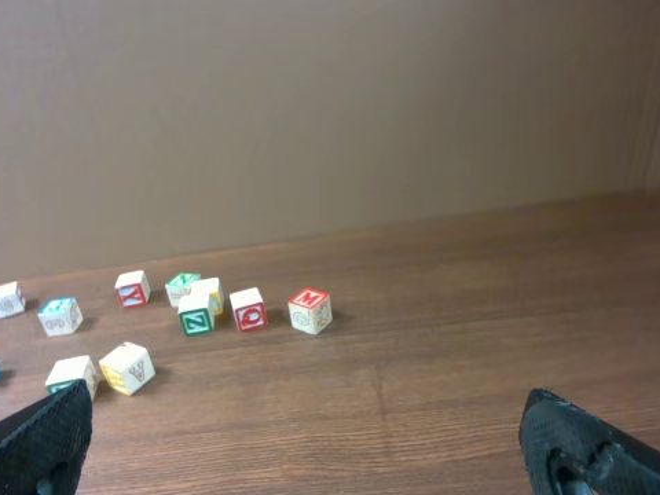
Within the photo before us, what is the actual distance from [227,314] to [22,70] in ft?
1.261

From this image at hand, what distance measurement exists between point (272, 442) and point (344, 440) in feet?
0.167

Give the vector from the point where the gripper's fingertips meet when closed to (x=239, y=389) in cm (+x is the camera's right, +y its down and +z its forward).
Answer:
(-7.0, 8.3, 27.1)

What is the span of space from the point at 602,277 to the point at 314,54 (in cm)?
39.9

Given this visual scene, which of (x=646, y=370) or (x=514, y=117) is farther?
(x=514, y=117)

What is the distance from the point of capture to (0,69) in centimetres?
50.5

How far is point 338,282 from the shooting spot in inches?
19.94

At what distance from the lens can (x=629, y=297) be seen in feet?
1.384

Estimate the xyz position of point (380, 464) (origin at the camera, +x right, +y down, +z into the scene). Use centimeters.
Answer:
(3.2, 14.0, 29.0)

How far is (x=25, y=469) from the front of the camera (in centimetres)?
7.1

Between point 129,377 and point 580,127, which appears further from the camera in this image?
point 580,127

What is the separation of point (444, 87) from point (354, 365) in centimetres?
37.5

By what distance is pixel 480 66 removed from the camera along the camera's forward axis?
55.9 cm

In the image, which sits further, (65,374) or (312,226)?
(312,226)

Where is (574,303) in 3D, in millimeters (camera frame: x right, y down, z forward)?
(225, 51, 422)

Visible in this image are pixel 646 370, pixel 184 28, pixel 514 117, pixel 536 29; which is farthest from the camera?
pixel 514 117

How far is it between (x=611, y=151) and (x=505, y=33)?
22.6 cm

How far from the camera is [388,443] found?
11.97 inches

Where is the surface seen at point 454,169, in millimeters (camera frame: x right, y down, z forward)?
(168, -105, 614)

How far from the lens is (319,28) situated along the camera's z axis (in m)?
0.522

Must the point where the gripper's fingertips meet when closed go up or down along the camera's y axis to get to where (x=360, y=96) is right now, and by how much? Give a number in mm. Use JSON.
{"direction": "up", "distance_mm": 223}

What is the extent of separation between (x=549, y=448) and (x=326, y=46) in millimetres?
527

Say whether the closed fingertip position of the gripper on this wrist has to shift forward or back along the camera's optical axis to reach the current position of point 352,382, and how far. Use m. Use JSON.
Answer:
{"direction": "forward", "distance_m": 0.266}

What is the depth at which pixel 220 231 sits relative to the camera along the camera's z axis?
0.620 metres

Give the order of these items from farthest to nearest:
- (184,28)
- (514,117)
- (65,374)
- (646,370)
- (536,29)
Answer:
(514,117)
(536,29)
(184,28)
(65,374)
(646,370)

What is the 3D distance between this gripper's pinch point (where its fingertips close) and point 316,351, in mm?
312

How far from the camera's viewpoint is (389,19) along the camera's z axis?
0.526 metres
